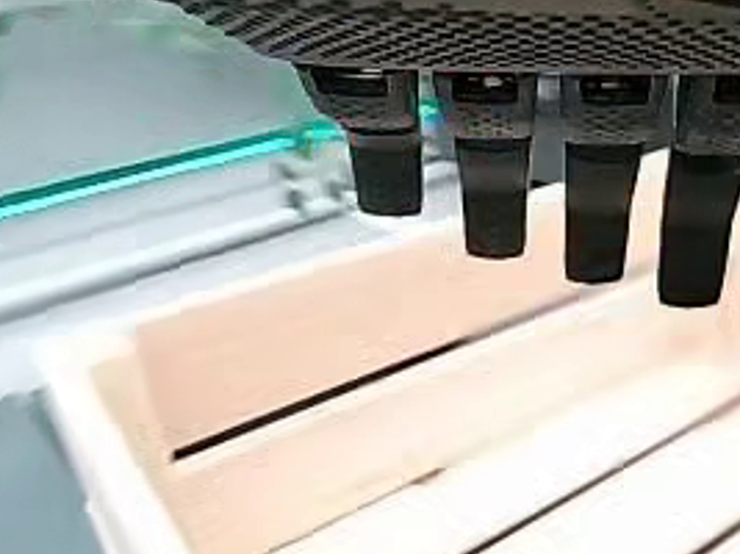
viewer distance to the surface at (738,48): 7.5 centimetres
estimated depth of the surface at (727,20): 6.9 centimetres
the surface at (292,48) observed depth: 8.5 centimetres
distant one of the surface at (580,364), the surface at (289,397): the surface at (580,364)
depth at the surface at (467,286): 42.3 centimetres
